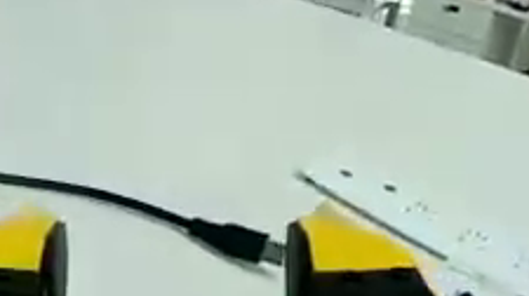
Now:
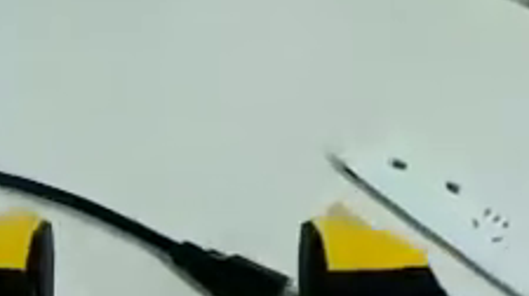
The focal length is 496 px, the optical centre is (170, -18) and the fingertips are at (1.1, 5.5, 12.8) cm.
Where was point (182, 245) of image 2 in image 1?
[190, 220]
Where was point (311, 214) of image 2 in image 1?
[296, 215]
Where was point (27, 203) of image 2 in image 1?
[45, 198]
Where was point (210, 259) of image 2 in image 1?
[212, 224]
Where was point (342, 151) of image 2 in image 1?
[307, 166]
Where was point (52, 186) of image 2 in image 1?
[71, 184]
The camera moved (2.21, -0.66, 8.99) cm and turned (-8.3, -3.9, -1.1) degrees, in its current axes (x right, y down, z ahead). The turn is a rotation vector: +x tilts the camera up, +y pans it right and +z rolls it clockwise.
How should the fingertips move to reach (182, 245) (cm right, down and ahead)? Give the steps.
In image 1: (190, 220)
Lens distortion: large, but it has little effect on this depth
With the camera's turn undone = (190, 220) rotated by (8.3, 3.9, 1.1) degrees = (218, 138)
Parallax in y = 138 − 245 = -107 px
Pixels from centre = 138 − (-18) = 156 px
Depth = (focal length × move down − pixels from centre × move ahead) ÷ parallax = (496 × (-0.66) − 156 × 8.99) ÷ (-107) = (-327.36 − 1402.44) ÷ (-107) = -1729.8 ÷ (-107) = 16.2 cm
Right of the camera ≈ 0.4 cm
Down from the camera ≈ 9.6 cm
From the fingertips = (right, down, depth) − fingertips = (0.4, 9.6, 16.2) − (1.1, 5.5, 12.8) = (-0.7, 4.1, 3.4) cm
Would the fingertips close on that exact spot? no
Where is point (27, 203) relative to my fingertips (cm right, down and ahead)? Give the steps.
In image 1: (45, 198)
Lens distortion: large, but it has little effect on this depth
With the camera's turn undone = (45, 198) rotated by (8.3, 3.9, 1.1) degrees = (82, 113)
Parallax in y = 113 − 203 = -90 px
Pixels from centre = 113 − (-18) = 131 px
Depth = (focal length × move down − pixels from centre × move ahead) ÷ parallax = (496 × (-0.66) − 131 × 8.99) ÷ (-90) = (-327.36 − 1177.69) ÷ (-90) = -1505.05 ÷ (-90) = 16.7 cm
Right of the camera ≈ -5.4 cm
Down from the camera ≈ 8.3 cm
From the fingertips = (right, down, depth) − fingertips = (-5.4, 8.3, 16.7) − (1.1, 5.5, 12.8) = (-6.5, 2.8, 3.9) cm
Would the fingertips close on that exact spot? no
